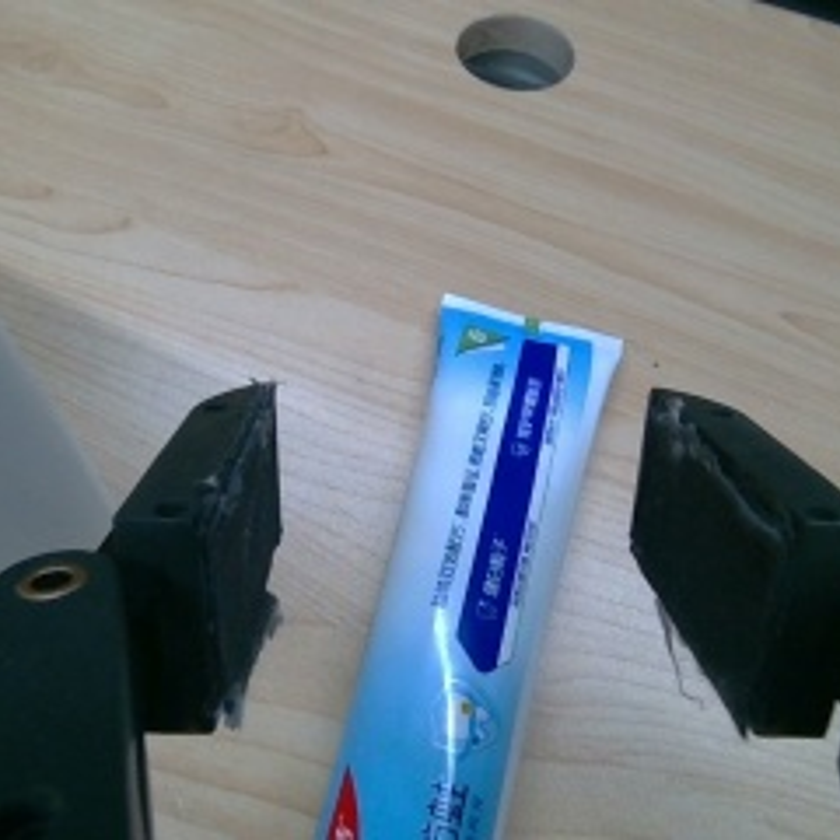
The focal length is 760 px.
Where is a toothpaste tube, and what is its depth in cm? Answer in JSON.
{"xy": [432, 743], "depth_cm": 15.8}
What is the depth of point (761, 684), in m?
0.074
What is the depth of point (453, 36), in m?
0.320
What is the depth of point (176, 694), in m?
0.074
